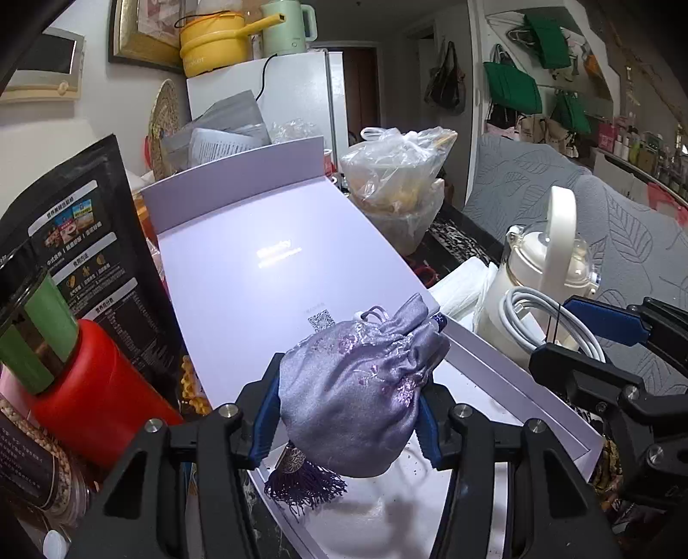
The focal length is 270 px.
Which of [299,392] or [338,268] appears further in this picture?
[338,268]

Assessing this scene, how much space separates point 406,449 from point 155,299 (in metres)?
0.27

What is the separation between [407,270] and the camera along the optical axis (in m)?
0.26

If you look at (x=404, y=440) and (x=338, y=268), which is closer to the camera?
(x=404, y=440)

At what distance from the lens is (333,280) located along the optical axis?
0.791 feet

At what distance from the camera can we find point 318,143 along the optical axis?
0.29 meters

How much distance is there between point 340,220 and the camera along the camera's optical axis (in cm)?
28.2

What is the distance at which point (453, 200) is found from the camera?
6.739ft

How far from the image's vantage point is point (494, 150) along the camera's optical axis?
0.67 m

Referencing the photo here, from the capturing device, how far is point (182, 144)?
347mm

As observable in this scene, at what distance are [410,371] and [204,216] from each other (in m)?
0.27

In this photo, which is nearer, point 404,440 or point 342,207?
point 404,440

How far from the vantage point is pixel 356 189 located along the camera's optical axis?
0.33 metres

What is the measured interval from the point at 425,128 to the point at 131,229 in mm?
2801

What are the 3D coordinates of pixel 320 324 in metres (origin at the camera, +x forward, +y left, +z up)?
(0.217, 0.018, -0.027)

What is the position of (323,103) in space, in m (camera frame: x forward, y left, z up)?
(0.690, 0.063, 0.601)

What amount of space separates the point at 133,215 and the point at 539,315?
0.35 meters

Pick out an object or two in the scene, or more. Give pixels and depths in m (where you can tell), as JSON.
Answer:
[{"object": "tied plastic bag", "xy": [397, 181], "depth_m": 0.315}, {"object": "red jar", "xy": [86, 387]}, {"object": "black pouch", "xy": [81, 245]}]
